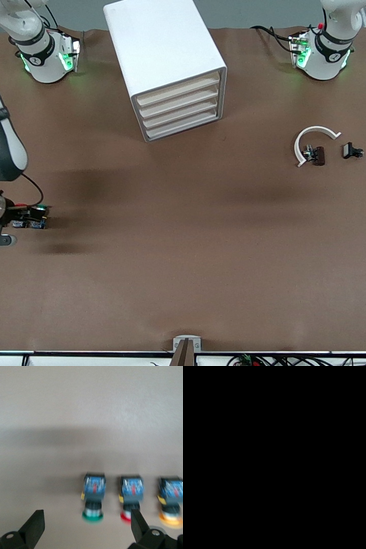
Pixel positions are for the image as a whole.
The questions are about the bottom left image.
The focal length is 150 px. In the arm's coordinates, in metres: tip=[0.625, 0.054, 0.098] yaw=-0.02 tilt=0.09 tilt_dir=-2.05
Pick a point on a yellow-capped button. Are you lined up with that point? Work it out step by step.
Yellow-capped button: at (172, 499)
Where the gripper would land: (91, 487)
Gap right in the image ~ 0.129 m
Gap up in the image ~ -0.022 m
Image right, in the arm's axes = (cos(yaw), sin(yaw)) = (cos(-0.02), sin(-0.02)) = (1.000, -0.020)
Image up, in the arm's axes = (-sin(yaw), cos(yaw)) = (0.020, 1.000)
Move = gap right * image right + gap up * image up = 0.129 * (1.000, -0.020) + (-0.022) * (0.020, 1.000) = (0.129, -0.025) m
New position = tip + move = (0.625, 0.054) + (0.129, -0.025) = (0.754, 0.029) m
Length of the move = sqrt(0.129**2 + (-0.025)**2) = 0.131 m
Lined up (within 0.02 m)? 0.131 >= 0.02, so no
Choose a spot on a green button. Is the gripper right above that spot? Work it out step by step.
Green button: at (92, 497)
Where the gripper would land: (91, 487)
Gap right in the image ~ 0.001 m
Gap up in the image ~ -0.018 m
Image right, in the arm's axes = (cos(yaw), sin(yaw)) = (cos(-0.02), sin(-0.02)) = (1.000, -0.020)
Image up, in the arm's axes = (-sin(yaw), cos(yaw)) = (0.020, 1.000)
Move = gap right * image right + gap up * image up = 0.001 * (1.000, -0.020) + (-0.018) * (0.020, 1.000) = (0.001, -0.018) m
New position = tip + move = (0.625, 0.054) + (0.001, -0.018) = (0.626, 0.036) m
Length of the move = sqrt(0.001**2 + (-0.018)**2) = 0.018 m
Lined up (within 0.02 m)? 0.018 < 0.02, so yes
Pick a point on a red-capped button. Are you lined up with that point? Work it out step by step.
Red-capped button: at (131, 497)
Where the gripper would land: (91, 487)
Gap right in the image ~ 0.062 m
Gap up in the image ~ -0.019 m
Image right, in the arm's axes = (cos(yaw), sin(yaw)) = (cos(-0.02), sin(-0.02)) = (1.000, -0.020)
Image up, in the arm's axes = (-sin(yaw), cos(yaw)) = (0.020, 1.000)
Move = gap right * image right + gap up * image up = 0.062 * (1.000, -0.020) + (-0.019) * (0.020, 1.000) = (0.062, -0.020) m
New position = tip + move = (0.625, 0.054) + (0.062, -0.020) = (0.687, 0.034) m
Length of the move = sqrt(0.062**2 + (-0.020)**2) = 0.065 m
Lined up (within 0.02 m)? 0.065 >= 0.02, so no
